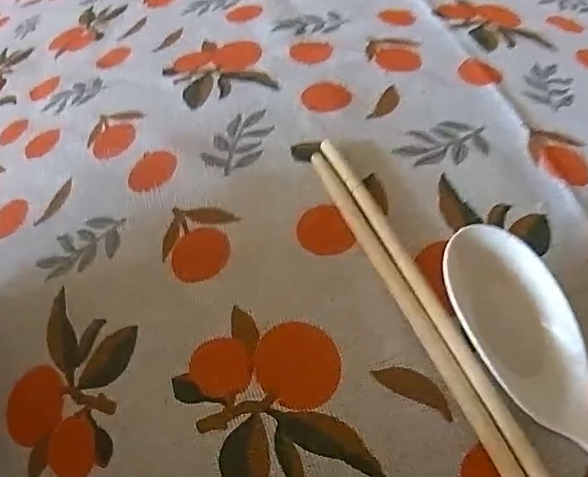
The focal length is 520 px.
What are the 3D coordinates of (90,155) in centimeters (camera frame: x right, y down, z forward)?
(-9.1, -4.0, 21.7)

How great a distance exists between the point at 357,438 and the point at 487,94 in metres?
0.155

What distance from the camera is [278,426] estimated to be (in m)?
0.134

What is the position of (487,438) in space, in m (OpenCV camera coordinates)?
(0.051, 0.052, 0.122)

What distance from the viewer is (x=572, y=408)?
12.1cm

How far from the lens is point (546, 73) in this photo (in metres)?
0.215

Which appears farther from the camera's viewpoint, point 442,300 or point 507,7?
point 507,7

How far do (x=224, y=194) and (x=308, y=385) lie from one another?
3.15 inches

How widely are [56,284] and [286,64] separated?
13.8cm

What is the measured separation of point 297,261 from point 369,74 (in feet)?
0.340

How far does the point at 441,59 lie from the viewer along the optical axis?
0.225 m

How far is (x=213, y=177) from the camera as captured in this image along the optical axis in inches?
7.59

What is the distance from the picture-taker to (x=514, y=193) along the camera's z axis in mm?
172

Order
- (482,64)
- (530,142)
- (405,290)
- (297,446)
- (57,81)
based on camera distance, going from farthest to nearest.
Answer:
(57,81), (482,64), (530,142), (405,290), (297,446)

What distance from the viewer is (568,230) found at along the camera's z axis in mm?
160

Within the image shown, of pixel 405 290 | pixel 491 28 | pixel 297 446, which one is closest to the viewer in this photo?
pixel 297 446

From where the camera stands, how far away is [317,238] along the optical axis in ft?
0.556

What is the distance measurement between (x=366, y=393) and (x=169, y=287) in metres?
0.074

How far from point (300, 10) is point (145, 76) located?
0.290 feet

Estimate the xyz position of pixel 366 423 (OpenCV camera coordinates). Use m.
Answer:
(0.019, 0.050, 0.131)

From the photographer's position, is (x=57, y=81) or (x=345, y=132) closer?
(x=345, y=132)

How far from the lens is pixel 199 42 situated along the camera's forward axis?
0.259m
